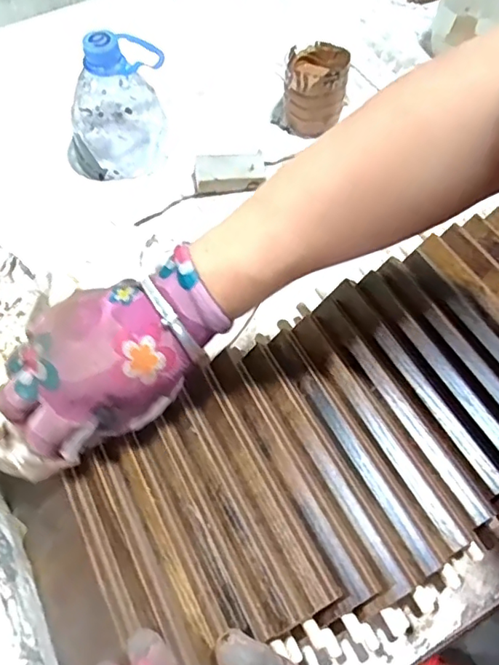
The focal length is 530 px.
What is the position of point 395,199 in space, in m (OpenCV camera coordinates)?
(0.077, -0.070, 0.282)

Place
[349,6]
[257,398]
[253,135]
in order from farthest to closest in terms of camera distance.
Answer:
[349,6], [253,135], [257,398]

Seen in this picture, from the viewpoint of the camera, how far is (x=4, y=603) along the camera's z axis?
0.283 m

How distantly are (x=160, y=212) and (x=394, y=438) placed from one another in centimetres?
31.7

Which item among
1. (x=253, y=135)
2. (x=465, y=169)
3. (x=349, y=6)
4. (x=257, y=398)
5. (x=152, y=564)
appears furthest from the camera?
(x=349, y=6)

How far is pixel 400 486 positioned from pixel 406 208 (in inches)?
6.85

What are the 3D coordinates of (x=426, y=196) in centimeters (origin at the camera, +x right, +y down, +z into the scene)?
(9.2, -7.1, 27.8)

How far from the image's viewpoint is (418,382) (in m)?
0.374

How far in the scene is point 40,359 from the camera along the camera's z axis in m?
0.301

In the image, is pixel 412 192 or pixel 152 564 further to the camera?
pixel 152 564

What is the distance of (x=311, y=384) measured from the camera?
14.68 inches

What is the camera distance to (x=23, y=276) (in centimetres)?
49.4

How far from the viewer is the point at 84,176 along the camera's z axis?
22.13 inches

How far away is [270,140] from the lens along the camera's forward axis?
0.580m

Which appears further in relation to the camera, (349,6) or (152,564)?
(349,6)

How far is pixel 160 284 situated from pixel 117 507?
0.470ft

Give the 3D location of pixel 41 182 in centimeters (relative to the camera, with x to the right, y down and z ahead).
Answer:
(-21.8, -15.7, 56.0)

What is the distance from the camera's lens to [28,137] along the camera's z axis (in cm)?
60.0

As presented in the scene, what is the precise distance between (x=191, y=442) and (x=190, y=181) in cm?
29.9

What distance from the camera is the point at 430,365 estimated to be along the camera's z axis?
1.261 ft

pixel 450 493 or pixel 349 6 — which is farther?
pixel 349 6

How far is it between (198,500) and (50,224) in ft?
1.069

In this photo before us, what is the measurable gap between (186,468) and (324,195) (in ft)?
0.629
